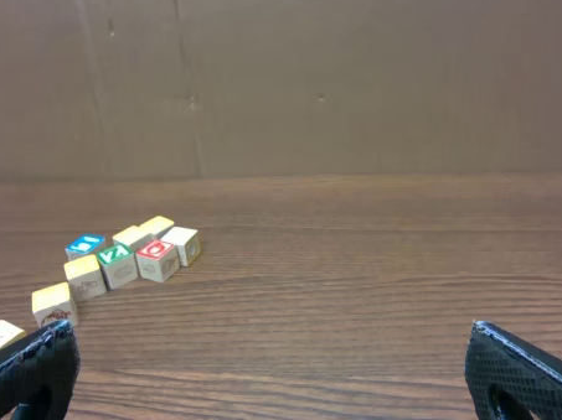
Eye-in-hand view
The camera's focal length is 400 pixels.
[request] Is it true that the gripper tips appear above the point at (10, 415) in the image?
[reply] Yes
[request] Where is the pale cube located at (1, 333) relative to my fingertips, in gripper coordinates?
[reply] Left by 213 mm / down by 160 mm / forward by 168 mm
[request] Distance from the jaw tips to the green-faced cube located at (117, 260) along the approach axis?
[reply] 262 mm
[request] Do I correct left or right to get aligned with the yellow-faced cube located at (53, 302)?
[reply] Left
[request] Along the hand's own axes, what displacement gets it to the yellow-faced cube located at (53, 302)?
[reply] Left by 187 mm / down by 156 mm / forward by 202 mm
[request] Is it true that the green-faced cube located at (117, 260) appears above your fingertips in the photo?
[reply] Yes
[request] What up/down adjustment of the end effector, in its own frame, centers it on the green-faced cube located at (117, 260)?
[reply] Down by 153 mm
